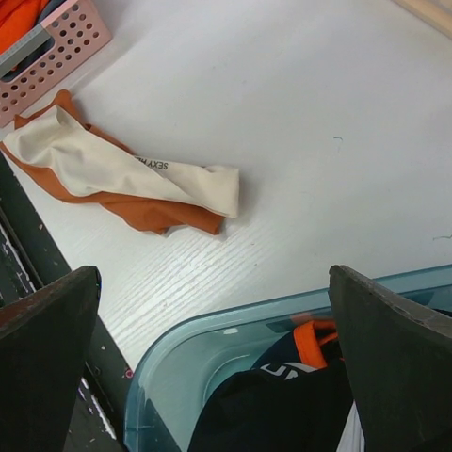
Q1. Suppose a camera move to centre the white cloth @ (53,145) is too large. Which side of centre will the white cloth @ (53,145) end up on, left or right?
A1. Right

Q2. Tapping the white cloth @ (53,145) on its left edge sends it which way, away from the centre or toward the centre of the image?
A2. Toward the centre

